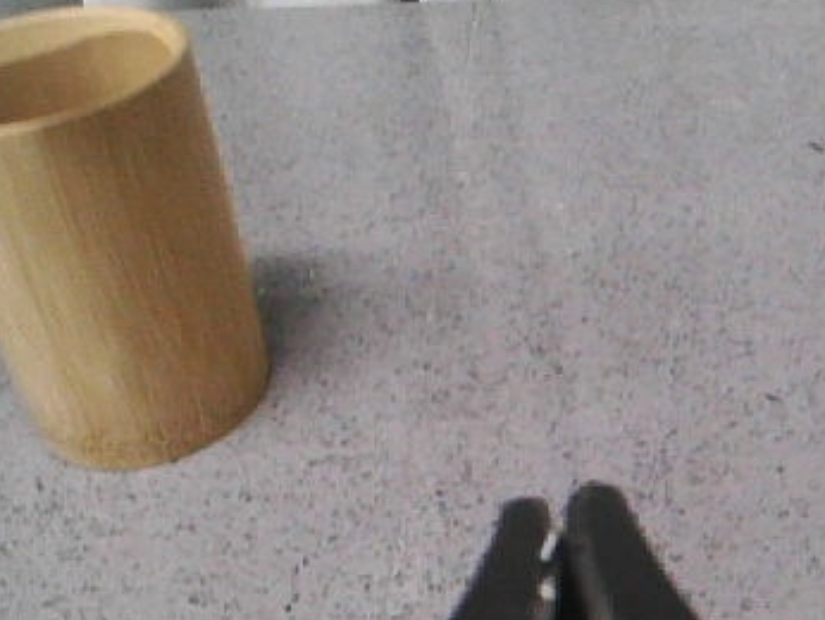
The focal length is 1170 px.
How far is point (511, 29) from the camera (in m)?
0.650
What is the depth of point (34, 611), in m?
0.339
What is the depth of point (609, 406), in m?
0.398
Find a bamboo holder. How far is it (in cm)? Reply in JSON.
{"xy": [56, 122], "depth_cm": 31.0}
